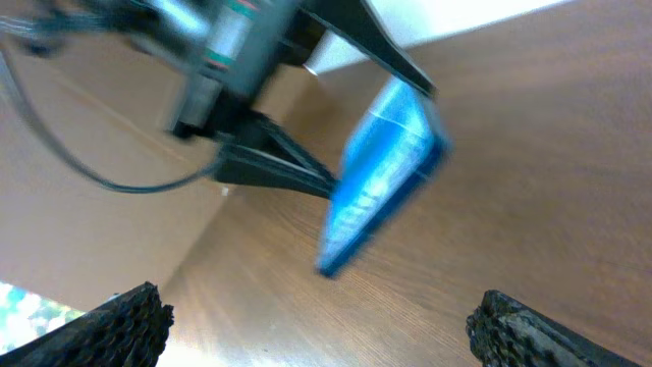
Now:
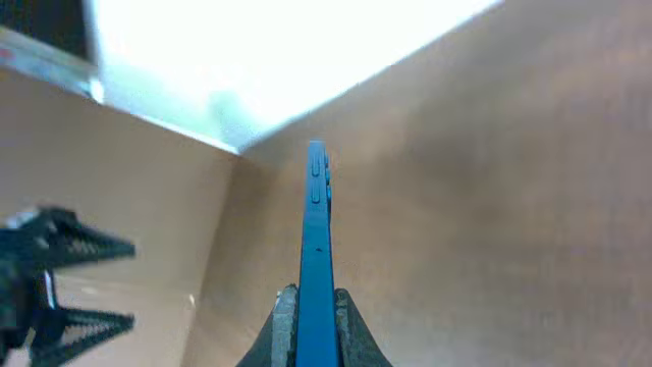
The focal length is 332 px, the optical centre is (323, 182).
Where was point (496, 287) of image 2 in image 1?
[614, 226]
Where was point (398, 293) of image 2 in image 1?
[484, 218]
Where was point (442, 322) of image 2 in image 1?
[533, 248]
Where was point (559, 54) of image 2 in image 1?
out of view
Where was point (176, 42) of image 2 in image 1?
out of view
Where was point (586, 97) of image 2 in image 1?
out of view
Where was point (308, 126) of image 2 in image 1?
hidden
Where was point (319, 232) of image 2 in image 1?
moved
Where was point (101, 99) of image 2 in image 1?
out of view
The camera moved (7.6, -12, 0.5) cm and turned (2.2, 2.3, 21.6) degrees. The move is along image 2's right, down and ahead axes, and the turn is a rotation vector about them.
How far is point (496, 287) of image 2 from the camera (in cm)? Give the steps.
Match in image 1: (614, 226)
Lens distortion: small
Corrected for the turn = (614, 226) rotated by (-2.2, -2.3, -21.6) degrees = (590, 133)
Parallax in y = 133 − 287 = -154 px
Pixels from centre = 133 − 182 = -49 px
Depth = (focal length × move down − pixels from centre × move ahead) / parallax = (332 × (-12) − (-49) × 0.5) / (-154) = (-3984 − (-24.5)) / (-154) = -3959.5 / (-154) = 25.7 cm
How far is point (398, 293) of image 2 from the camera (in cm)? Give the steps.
Match in image 1: (484, 218)
Lens distortion: small
Corrected for the turn = (484, 218) rotated by (-2.2, -2.3, -21.6) degrees = (473, 171)
Parallax in y = 171 − 293 = -122 px
Pixels from centre = 171 − 182 = -11 px
Depth = (focal length × move down − pixels from centre × move ahead) / parallax = (332 × (-12) − (-11) × 0.5) / (-122) = (-3984 − (-5.5)) / (-122) = -3978.5 / (-122) = 32.6 cm
